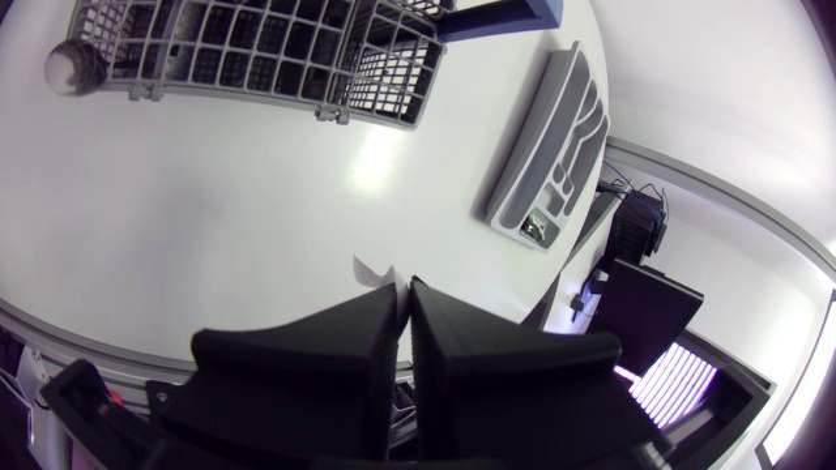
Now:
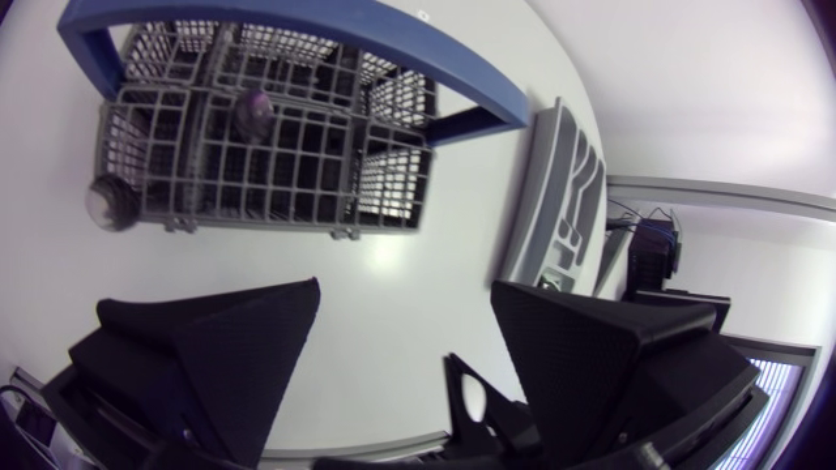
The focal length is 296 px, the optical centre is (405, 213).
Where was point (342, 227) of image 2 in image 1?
[330, 107]
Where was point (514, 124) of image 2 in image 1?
[546, 21]
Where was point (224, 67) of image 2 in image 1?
out of view
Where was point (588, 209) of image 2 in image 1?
[584, 161]
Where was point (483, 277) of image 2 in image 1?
[471, 203]
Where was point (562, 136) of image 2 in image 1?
[573, 80]
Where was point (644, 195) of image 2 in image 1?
[641, 165]
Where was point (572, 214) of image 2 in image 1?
[569, 162]
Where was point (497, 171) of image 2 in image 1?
[501, 97]
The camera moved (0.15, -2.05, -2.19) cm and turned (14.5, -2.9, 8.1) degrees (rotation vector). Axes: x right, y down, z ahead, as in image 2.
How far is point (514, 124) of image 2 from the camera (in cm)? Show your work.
Same point in image 1: (546, 21)
Lens distortion: too large to triangulate
Depth by eye ≈ 13.5 cm
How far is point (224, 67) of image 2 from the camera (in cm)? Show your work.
Same point in image 1: out of view, so can't triangulate
Depth by eye ≈ 12.9 cm
